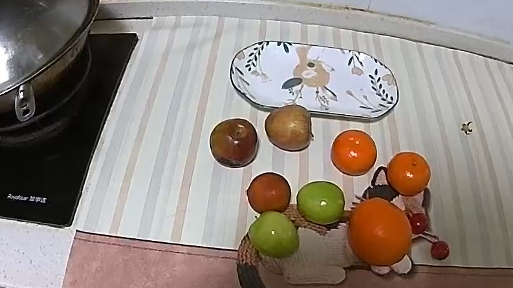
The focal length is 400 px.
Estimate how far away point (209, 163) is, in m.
0.554
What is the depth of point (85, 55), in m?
0.576
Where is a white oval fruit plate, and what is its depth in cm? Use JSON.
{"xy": [275, 73], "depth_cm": 63.4}
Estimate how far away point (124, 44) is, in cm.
68.0
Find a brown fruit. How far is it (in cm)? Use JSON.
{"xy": [286, 126], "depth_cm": 52.3}
